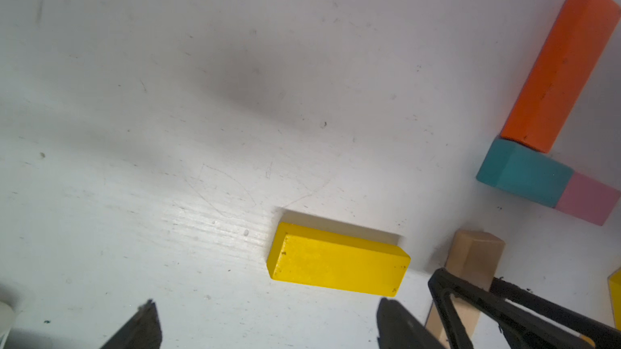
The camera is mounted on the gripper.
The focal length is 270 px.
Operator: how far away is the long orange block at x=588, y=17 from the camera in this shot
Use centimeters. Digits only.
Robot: 15.9
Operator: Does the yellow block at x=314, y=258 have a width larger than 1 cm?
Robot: yep
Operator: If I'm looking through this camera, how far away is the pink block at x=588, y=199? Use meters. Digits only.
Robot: 0.200
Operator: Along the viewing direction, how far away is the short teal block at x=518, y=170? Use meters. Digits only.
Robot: 0.177
